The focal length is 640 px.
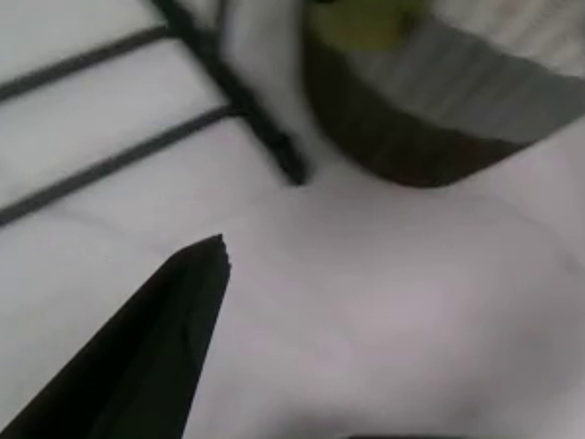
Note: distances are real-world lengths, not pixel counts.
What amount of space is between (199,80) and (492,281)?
49.9 centimetres

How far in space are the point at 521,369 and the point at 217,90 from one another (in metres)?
0.577

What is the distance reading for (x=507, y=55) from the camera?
24.35 inches

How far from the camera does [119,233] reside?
2.716 ft

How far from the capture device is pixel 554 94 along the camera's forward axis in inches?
25.53

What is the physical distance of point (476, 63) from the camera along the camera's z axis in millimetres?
645

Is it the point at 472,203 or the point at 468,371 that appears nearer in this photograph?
the point at 468,371

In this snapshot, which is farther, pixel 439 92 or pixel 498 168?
pixel 498 168

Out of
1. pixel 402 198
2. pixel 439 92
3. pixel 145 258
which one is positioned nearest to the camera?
pixel 439 92

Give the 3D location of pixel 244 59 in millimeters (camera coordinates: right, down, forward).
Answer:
(-61, -228, 965)

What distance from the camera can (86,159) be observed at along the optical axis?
857 millimetres

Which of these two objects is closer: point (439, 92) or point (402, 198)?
point (439, 92)

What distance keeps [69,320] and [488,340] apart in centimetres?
53.3

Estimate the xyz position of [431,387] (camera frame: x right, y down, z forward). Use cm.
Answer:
(18.7, 22.4, 82.0)

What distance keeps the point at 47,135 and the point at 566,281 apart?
2.421 ft

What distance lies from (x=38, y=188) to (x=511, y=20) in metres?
0.579

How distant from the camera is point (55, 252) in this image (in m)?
0.804

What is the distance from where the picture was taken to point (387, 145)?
0.828 meters

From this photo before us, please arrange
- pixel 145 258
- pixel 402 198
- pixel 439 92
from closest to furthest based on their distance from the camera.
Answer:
pixel 439 92 < pixel 145 258 < pixel 402 198

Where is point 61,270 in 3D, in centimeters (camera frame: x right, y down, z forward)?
(-25.9, 6.1, 79.7)

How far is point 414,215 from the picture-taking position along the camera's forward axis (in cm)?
92.1

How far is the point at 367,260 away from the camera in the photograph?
0.879m

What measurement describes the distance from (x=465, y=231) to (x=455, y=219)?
0.023 meters
